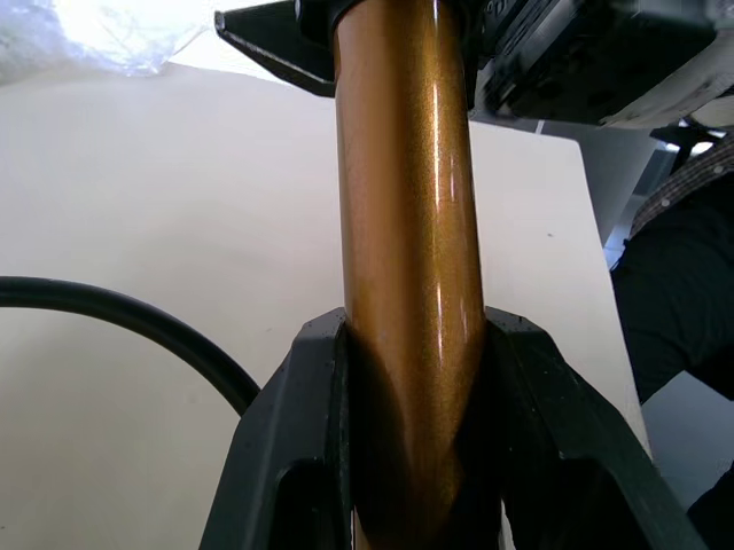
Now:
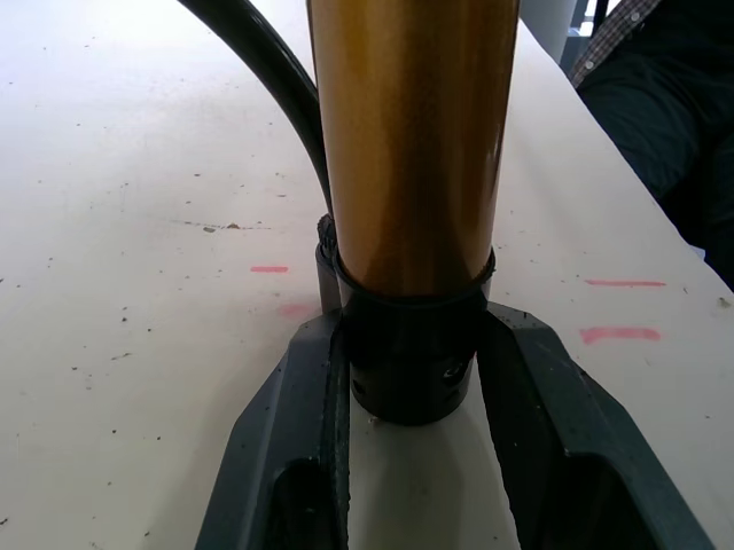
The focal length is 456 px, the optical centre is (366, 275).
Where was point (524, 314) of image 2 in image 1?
on the gripper
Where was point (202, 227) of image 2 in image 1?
hidden
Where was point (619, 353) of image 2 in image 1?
out of view
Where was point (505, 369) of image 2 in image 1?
on the gripper
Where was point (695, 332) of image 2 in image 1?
out of view
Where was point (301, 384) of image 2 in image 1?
on the gripper
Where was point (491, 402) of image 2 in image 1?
on the gripper
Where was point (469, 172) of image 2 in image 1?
on the gripper
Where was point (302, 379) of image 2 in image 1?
on the gripper
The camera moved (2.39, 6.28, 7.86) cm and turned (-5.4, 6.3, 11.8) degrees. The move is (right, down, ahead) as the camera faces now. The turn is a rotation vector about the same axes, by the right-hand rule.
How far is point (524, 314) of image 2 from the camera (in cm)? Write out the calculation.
In image 1: it moves with the camera, so can't triangulate
Depth: about 8.2 cm
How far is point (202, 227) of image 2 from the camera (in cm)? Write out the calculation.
In image 1: hidden, so can't triangulate
Depth: about 14.5 cm
